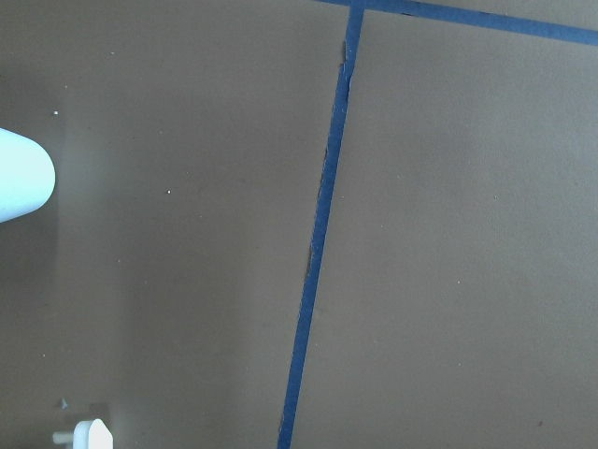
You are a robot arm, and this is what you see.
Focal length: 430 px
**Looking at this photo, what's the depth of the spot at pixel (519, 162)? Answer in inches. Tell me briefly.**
Around 12.3 inches.

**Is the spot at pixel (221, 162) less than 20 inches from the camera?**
yes

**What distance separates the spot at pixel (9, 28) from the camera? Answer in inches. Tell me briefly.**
12.2 inches or so.

